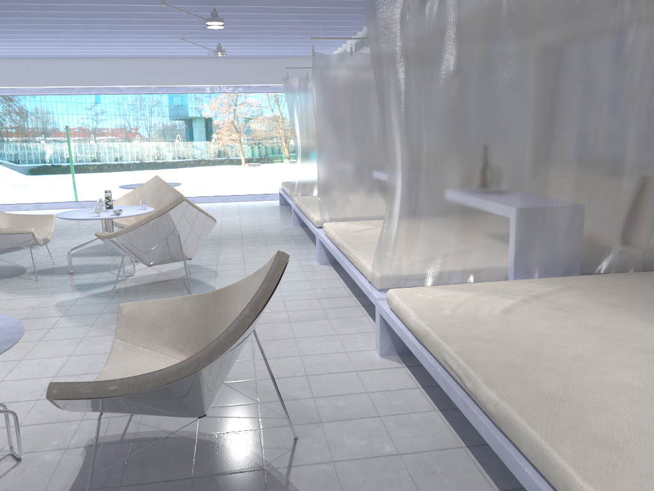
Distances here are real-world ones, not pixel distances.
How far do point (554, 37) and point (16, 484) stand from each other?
3.11 meters

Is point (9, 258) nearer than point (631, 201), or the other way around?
point (631, 201)

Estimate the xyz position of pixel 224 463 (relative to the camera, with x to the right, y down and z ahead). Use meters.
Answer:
(-0.38, 0.80, 2.08)

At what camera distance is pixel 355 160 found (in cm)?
508

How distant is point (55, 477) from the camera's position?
2.02 meters

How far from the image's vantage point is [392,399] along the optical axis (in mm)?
2542

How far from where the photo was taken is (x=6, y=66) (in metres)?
8.97

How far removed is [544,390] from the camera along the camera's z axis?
5.60 feet

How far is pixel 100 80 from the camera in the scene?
9.23 metres

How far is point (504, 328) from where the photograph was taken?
7.36ft

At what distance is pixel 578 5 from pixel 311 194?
184 inches

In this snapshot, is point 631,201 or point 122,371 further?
point 631,201

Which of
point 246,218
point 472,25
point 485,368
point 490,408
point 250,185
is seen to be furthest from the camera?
point 250,185

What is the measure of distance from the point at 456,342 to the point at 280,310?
1.92 m

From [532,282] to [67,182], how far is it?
1036 centimetres

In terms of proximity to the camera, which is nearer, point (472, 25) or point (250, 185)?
point (472, 25)

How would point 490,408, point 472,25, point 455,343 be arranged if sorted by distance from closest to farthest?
point 490,408 → point 455,343 → point 472,25

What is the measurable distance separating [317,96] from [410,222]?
2.34 metres

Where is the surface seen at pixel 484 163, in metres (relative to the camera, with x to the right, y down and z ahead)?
(0.83, -0.43, 2.98)

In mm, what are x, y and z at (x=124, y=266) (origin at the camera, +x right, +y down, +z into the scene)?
(-1875, 198, 5254)

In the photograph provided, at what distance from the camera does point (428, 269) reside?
302 cm

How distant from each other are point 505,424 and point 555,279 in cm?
155

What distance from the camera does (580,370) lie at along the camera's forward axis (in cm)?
184
